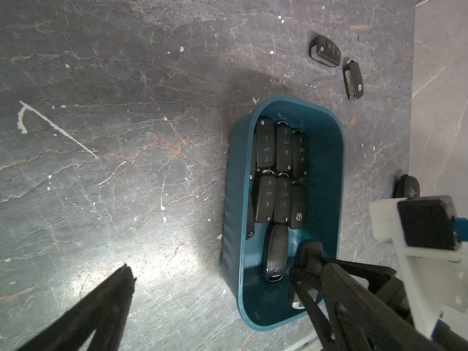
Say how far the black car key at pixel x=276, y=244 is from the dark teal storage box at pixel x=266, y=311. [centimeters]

about 7.8 cm

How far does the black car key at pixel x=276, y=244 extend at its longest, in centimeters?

about 8.0 cm

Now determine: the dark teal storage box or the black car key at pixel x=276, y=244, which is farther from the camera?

the black car key

